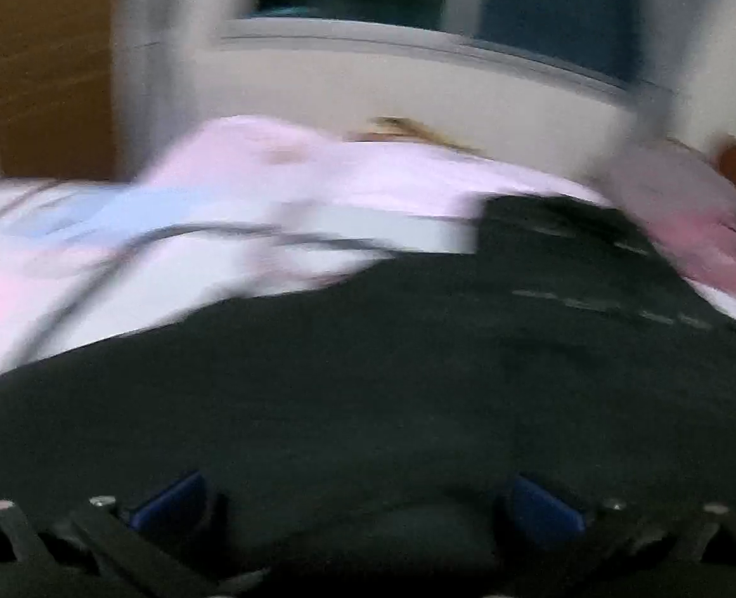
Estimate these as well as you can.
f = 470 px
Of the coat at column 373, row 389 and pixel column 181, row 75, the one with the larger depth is pixel column 181, row 75.
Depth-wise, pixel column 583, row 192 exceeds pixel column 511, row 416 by 54.2 centimetres.
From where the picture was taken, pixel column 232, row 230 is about 39.8 centimetres away.
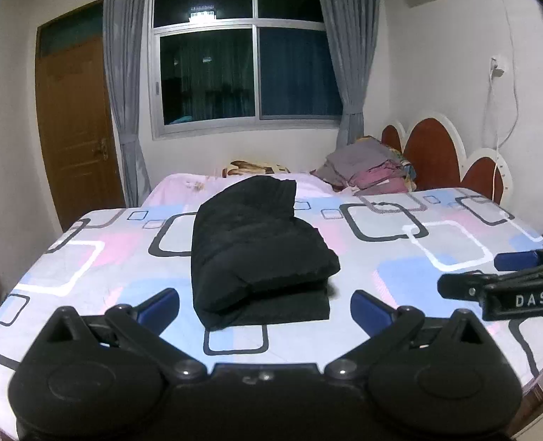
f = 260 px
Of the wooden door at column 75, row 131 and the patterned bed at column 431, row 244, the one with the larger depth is the wooden door.
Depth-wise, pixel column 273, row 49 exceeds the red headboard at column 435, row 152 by 35.6 centimetres.
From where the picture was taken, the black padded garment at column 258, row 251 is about 38.5 centimetres away.
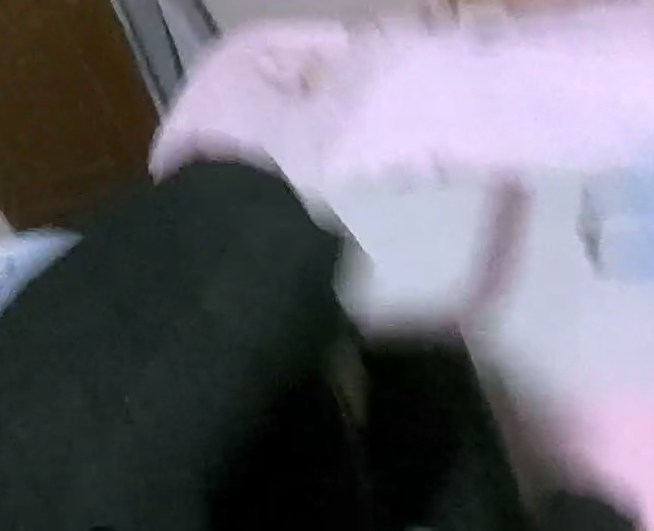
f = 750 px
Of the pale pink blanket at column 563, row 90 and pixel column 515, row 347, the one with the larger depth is the pale pink blanket at column 563, row 90.
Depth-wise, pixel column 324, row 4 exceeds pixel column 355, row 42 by 82.1 centimetres.
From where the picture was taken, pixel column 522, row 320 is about 35.9 centimetres away.
